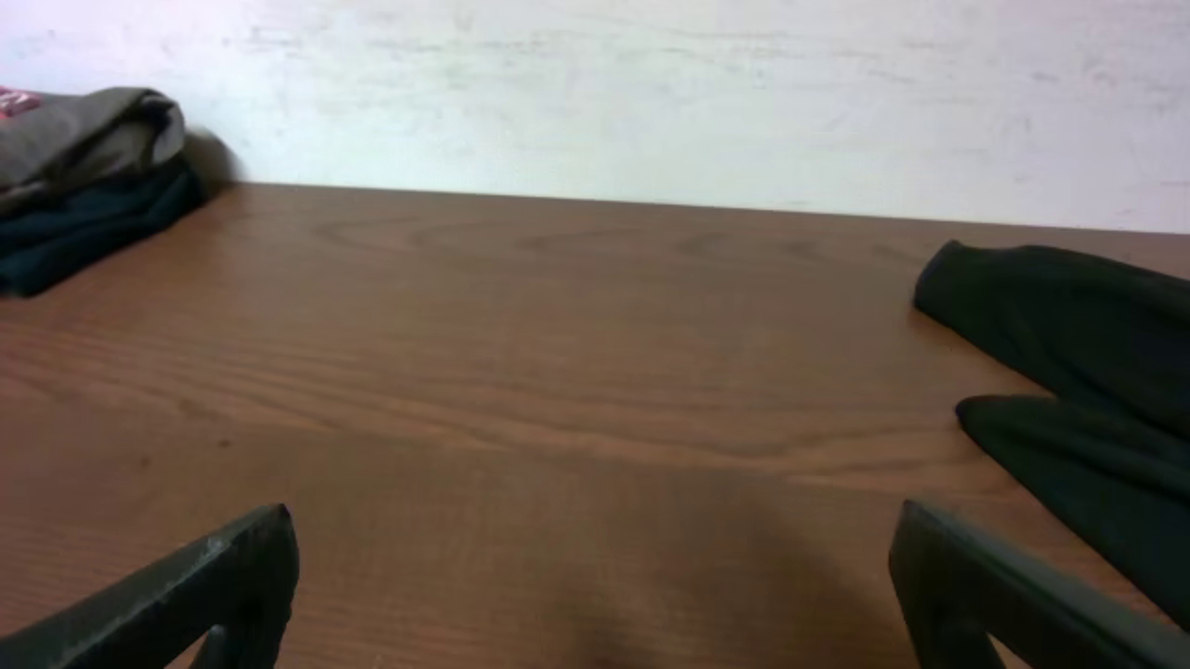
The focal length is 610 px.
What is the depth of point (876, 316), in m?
0.431
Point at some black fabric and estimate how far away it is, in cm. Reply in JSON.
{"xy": [1075, 316], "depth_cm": 39.5}
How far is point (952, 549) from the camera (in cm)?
7.9
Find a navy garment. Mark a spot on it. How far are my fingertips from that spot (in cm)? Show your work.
Where the fingertips would meet: at (588, 553), depth ~ 9.5 cm
Navy garment: at (60, 235), depth ~ 47.3 cm
Ahead = object depth - fingertip depth = 47.3 - 9.5 = 37.8 cm
Right of the fingertips ~ -41.9 cm
Down from the fingertips ~ -11.2 cm
Total distance = sqrt(ahead**2 + right**2 + down**2) = sqrt(37.8**2 + (-41.9)**2 + (-11.2)**2) = 57.5 cm
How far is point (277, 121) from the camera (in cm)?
60.9
